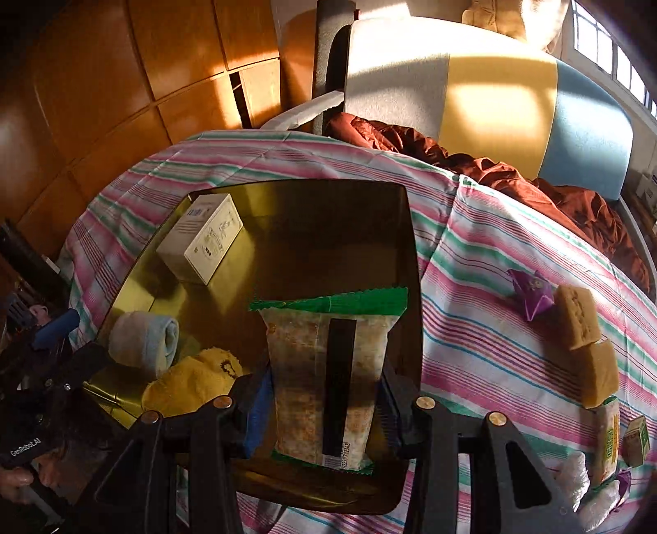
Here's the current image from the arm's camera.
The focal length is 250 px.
3D distance between pixel (244, 132) and pixel (210, 134): 144 mm.
distance from camera to the snack packet: 94 mm.
measured depth of pixel (322, 308): 97 mm.
